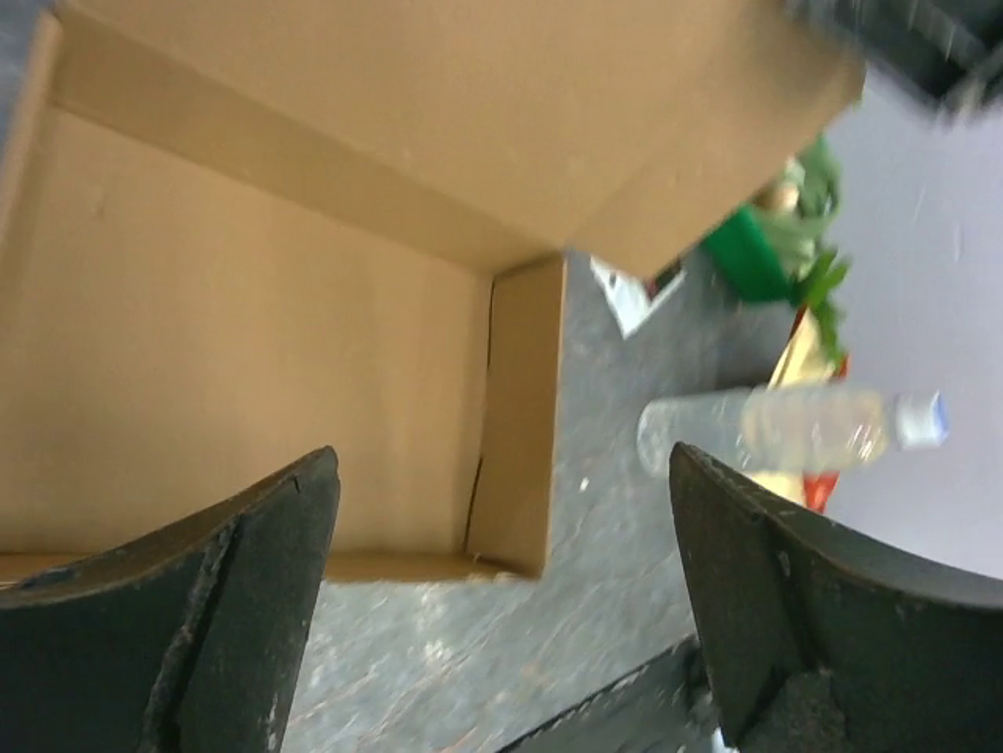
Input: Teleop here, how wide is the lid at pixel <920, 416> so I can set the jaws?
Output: about 2.8 centimetres
